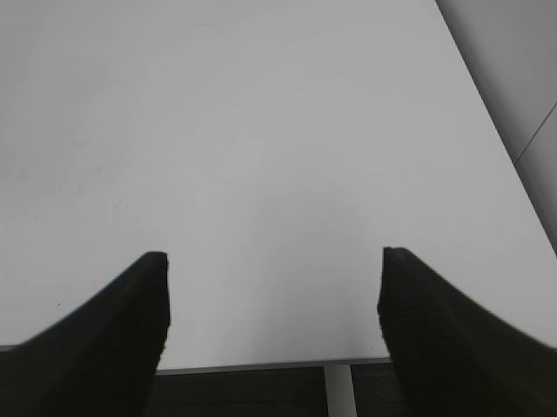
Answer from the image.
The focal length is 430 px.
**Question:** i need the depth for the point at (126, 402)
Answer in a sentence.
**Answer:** From where the picture was taken, the point at (126, 402) is about 9.1 centimetres away.

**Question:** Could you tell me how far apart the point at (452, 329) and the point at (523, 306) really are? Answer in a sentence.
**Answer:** In the real scene, the point at (452, 329) and the point at (523, 306) are separated by 32.2 centimetres, point to point.

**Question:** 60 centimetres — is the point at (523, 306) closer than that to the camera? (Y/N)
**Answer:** Y

